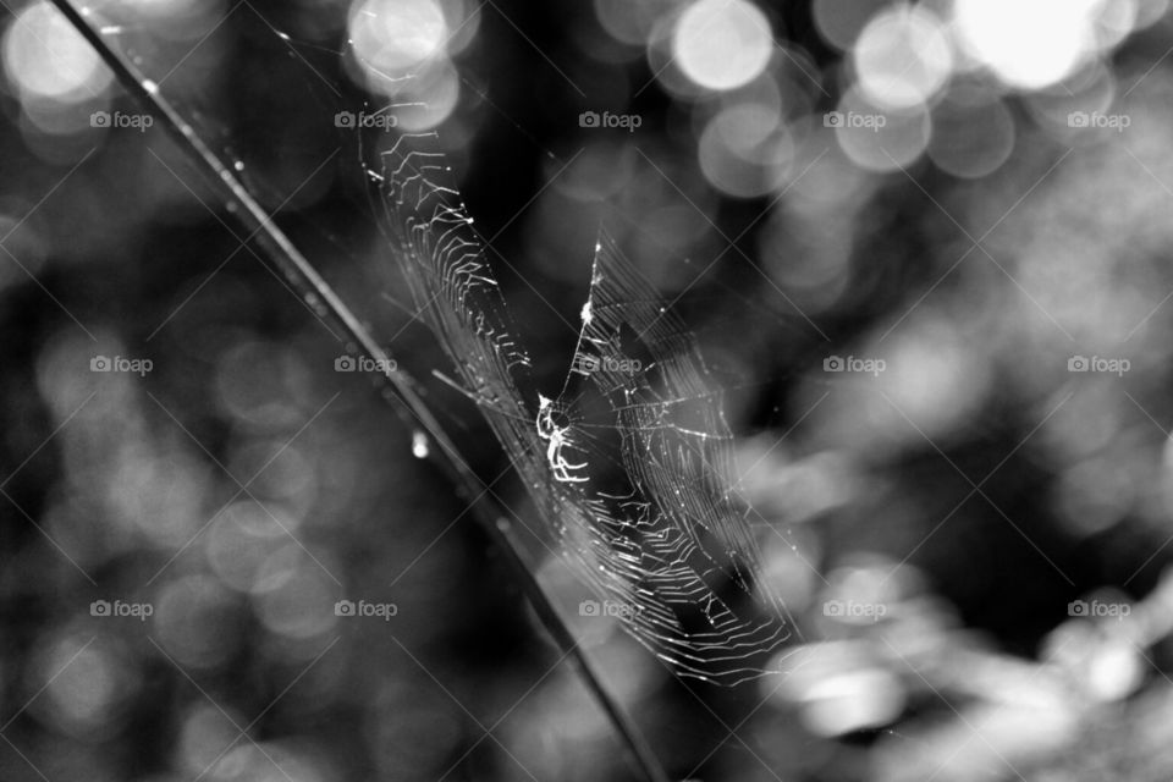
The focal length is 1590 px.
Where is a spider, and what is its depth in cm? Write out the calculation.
Pixel: (556, 444)
Edge pixels: (538, 395), (572, 483)
Apparent size = sqrt((572 - 538)^2 + (483 - 395)^2) = 94 px
True size ≈ 1.1 cm
Depth = focal length * true size / apparent size = 1590 * 1.1 / 94 = 18.6 cm
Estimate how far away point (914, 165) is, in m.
0.235
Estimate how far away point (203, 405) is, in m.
0.249
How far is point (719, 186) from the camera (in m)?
0.236
